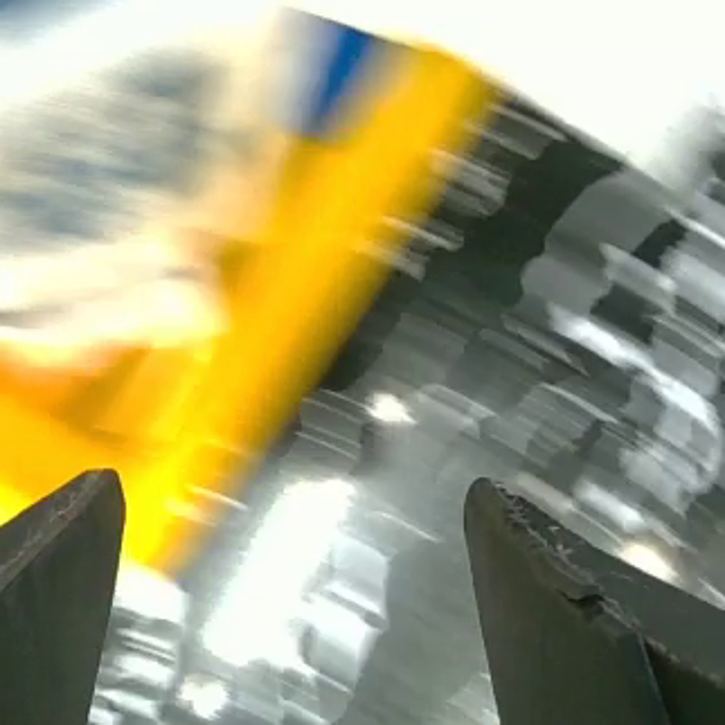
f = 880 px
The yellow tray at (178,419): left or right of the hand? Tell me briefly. Left for the yellow tray at (178,419).
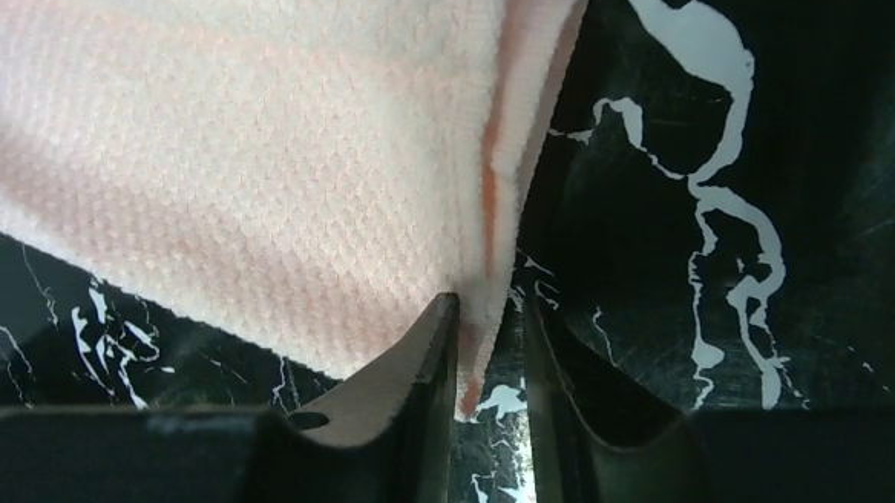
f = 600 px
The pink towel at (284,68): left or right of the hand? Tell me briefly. Left for the pink towel at (284,68).
